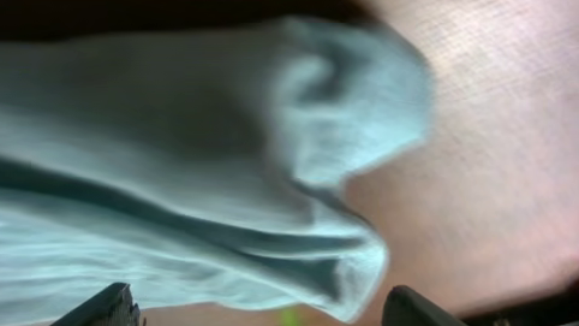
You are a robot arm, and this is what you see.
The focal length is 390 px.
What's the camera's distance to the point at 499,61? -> roughly 5.0 in
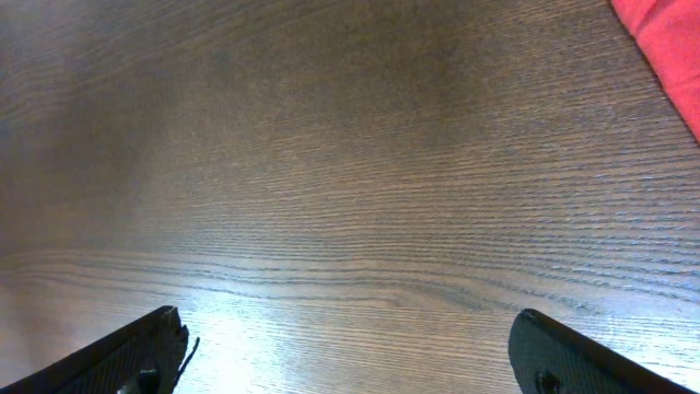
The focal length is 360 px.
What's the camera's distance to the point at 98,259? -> roughly 12.7 in
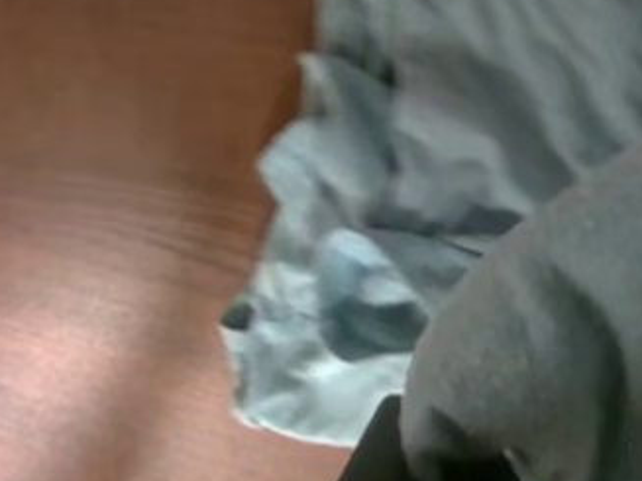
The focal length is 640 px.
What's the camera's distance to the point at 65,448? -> roughly 16.3 in
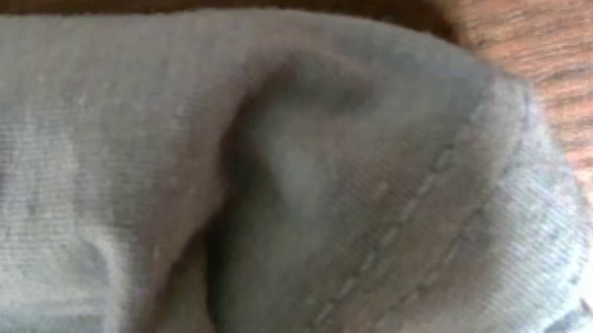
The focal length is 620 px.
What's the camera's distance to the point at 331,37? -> roughly 3.0 in
